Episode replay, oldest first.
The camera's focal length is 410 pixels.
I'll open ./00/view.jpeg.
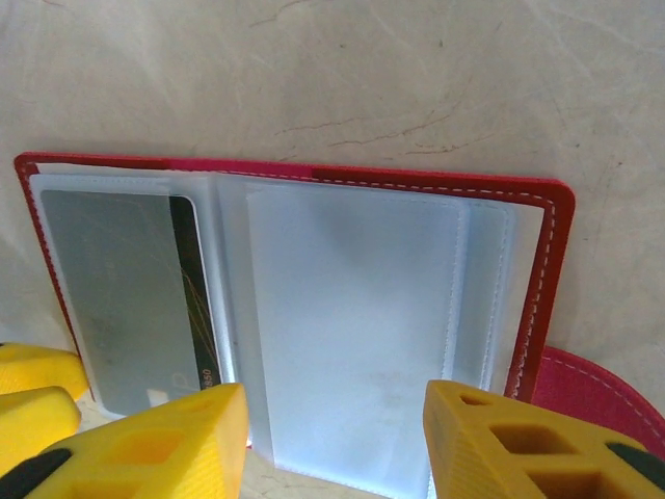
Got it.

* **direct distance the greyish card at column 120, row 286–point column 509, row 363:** 11.4 centimeters
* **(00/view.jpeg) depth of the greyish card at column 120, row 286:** 12.7 centimeters
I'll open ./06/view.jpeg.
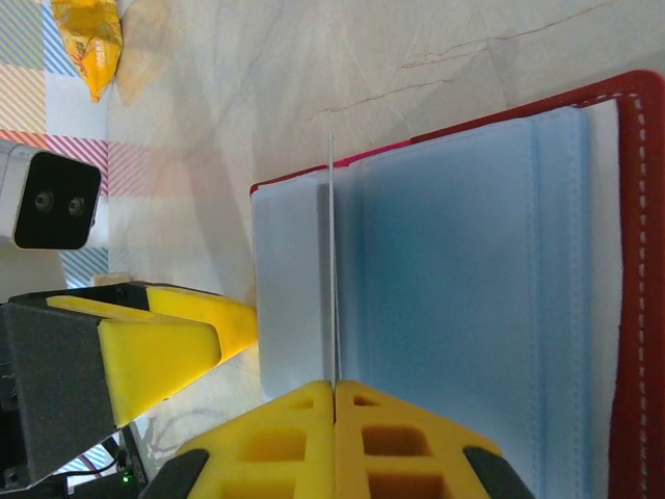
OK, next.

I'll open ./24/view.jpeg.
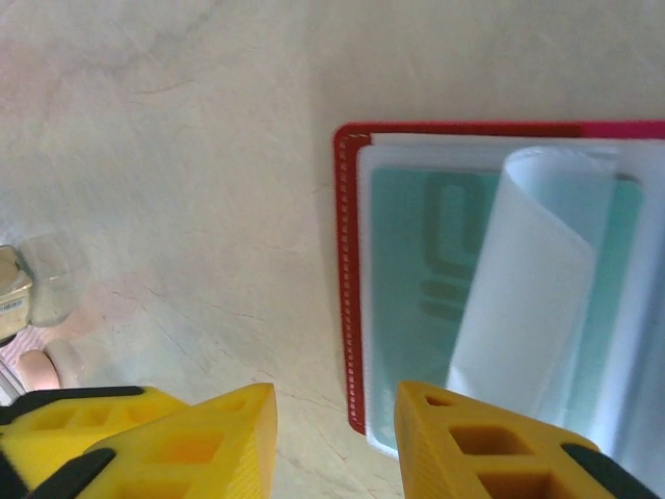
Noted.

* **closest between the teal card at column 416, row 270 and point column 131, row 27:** the teal card at column 416, row 270
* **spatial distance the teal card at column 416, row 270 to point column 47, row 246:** 28.0 centimeters
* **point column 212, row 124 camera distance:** 14.5 centimeters
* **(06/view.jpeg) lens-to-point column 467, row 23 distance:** 10.4 centimeters
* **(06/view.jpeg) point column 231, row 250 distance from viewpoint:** 23.3 centimeters
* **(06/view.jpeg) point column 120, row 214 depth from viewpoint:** 52.3 centimeters
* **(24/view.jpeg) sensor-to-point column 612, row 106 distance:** 7.7 centimeters
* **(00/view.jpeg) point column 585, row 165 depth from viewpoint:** 8.3 centimeters
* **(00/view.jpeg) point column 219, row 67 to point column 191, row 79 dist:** 0.9 centimeters
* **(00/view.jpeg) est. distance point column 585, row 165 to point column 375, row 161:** 4.4 centimeters
